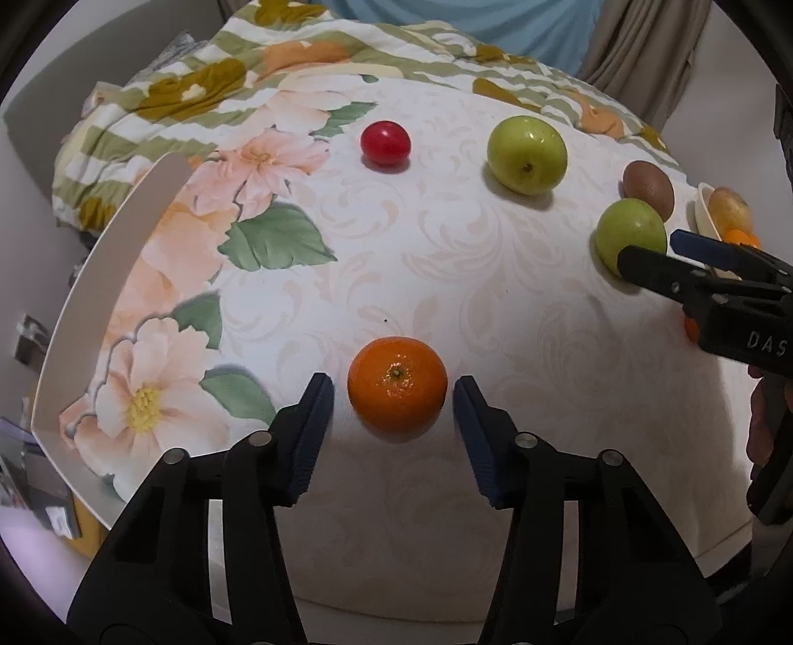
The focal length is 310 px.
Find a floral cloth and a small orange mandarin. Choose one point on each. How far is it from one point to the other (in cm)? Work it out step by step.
Floral cloth: at (445, 278), depth ≈ 15.1 cm
Small orange mandarin: at (397, 382), depth ≈ 9.8 cm
Difference in the image plane ≈ 4.5 cm
Depth difference = 15.1 - 9.8 = 5.3 cm
Total distance = √(difference in the image plane² + depth difference²) = √(4.5² + 5.3²) = 7.0 cm
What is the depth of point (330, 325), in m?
0.136
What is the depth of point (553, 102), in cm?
53.9
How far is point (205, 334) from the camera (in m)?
0.129
